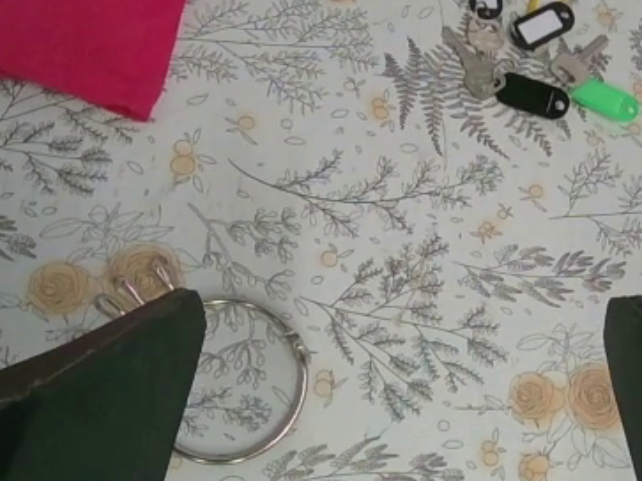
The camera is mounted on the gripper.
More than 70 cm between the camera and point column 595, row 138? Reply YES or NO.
NO.
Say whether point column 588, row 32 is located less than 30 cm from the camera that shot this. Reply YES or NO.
NO.
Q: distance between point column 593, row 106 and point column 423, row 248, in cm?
14.9 cm.
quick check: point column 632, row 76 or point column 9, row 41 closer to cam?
Point column 9, row 41.
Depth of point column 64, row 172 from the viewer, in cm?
37.4 cm.
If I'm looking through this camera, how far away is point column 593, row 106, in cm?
42.0 cm.
